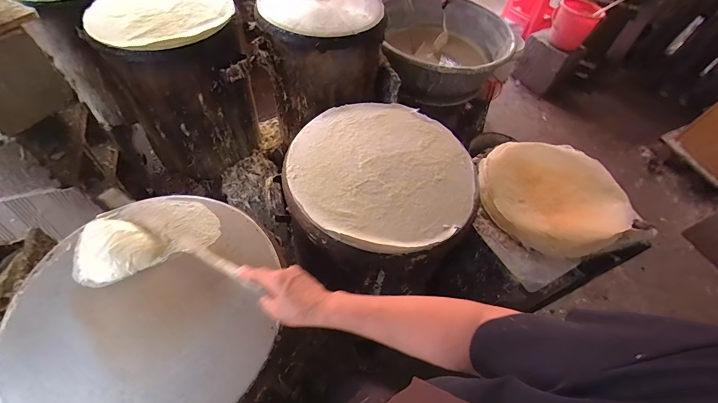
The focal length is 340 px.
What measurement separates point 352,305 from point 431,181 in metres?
0.32

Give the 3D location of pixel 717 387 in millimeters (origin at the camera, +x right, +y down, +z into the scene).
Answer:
(184, 95, 173)

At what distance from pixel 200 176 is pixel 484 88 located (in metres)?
1.32

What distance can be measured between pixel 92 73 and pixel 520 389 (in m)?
1.47

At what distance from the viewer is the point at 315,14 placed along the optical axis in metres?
0.96

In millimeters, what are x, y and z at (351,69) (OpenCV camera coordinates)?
(-22, -404, 1034)

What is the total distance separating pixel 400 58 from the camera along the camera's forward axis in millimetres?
1193

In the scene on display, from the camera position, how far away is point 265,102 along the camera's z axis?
7.008ft

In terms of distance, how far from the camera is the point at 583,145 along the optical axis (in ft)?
6.82

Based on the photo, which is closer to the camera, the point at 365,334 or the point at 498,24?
the point at 365,334

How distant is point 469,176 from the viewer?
68.8 cm

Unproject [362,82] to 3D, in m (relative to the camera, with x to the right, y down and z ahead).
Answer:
(0.011, -0.382, 1.087)

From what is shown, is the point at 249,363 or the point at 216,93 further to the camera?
the point at 216,93

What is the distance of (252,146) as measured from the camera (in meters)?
1.26

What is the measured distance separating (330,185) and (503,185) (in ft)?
1.71

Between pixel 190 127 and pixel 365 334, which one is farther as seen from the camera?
pixel 190 127

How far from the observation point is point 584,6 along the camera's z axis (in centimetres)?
183.8

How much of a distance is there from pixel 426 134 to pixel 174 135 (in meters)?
0.80

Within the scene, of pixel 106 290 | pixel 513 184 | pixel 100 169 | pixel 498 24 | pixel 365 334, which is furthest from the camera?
pixel 498 24

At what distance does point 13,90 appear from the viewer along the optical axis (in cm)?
75.4

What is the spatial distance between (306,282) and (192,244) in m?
0.22

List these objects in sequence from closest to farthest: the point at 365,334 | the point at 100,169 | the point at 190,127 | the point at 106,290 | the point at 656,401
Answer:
the point at 656,401
the point at 365,334
the point at 106,290
the point at 190,127
the point at 100,169

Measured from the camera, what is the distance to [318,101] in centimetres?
107.2
